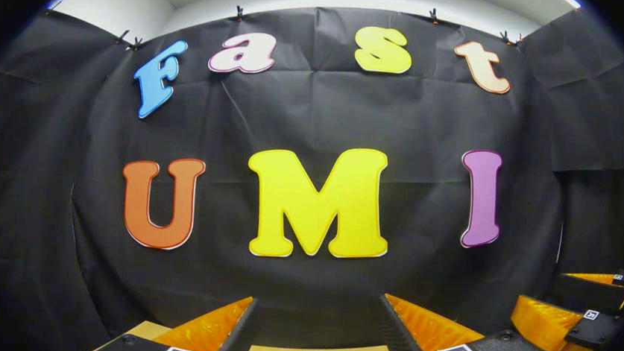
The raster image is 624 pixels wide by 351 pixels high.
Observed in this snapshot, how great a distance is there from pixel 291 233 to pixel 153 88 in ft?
2.47

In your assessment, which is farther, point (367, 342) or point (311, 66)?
point (311, 66)

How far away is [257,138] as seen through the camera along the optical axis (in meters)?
0.60

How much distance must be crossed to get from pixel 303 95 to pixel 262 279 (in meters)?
0.56

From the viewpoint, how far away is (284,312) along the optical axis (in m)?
0.50

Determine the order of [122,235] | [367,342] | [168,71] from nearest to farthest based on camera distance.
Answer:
[367,342]
[122,235]
[168,71]

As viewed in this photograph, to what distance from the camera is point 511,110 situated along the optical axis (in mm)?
591

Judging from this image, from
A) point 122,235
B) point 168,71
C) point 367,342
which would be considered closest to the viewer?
point 367,342

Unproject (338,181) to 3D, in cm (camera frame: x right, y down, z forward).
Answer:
(6.3, 1.6, 56.9)

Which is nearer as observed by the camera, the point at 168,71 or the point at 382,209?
the point at 382,209

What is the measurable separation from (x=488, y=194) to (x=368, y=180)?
0.37 m

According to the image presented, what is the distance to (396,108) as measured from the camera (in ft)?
2.02

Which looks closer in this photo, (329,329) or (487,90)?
(329,329)

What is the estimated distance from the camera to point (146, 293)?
509 millimetres

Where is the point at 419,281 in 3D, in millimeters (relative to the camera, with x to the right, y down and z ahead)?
(277, 306, 507)

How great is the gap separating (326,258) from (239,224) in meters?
0.23

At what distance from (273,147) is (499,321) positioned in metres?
0.97

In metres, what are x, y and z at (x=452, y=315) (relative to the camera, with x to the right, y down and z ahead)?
(0.408, 0.452, 0.479)

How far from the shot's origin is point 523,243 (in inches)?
19.59

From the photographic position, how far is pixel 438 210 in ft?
1.79

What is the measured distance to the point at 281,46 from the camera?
679 millimetres

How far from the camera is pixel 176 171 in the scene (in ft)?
1.93

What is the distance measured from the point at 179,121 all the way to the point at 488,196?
942mm
